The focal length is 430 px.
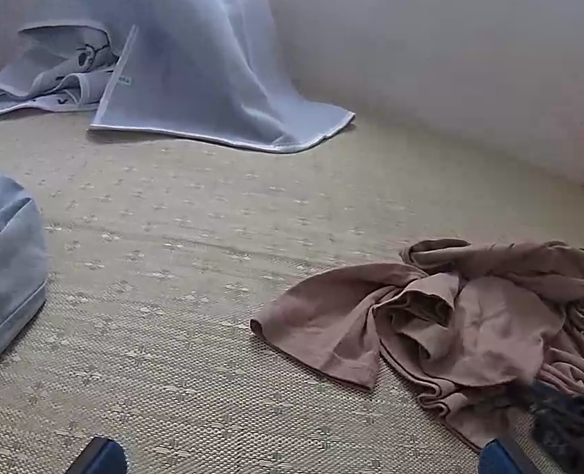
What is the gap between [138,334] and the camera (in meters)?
0.31

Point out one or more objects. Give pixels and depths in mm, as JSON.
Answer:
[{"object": "pale blue blanket", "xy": [183, 28], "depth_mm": 734}]

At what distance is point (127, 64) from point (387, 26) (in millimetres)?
722

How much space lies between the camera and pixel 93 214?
466 millimetres

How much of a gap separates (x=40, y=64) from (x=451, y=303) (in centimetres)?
94.0

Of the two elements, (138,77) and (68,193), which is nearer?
(68,193)

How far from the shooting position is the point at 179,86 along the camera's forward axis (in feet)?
2.55

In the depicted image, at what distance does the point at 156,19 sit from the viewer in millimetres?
756

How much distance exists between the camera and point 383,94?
120.4 cm

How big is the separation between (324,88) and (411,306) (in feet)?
3.22

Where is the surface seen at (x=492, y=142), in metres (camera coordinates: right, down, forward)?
(0.646, -0.332, 1.267)

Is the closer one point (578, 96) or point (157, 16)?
point (157, 16)

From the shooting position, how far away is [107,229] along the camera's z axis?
0.45 meters

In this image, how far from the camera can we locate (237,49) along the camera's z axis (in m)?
0.75

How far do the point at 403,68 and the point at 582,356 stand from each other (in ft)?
3.37

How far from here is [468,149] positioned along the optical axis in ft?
3.78

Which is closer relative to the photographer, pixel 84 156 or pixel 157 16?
pixel 84 156

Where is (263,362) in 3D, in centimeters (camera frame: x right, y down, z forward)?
(-2.2, 9.3, 30.8)
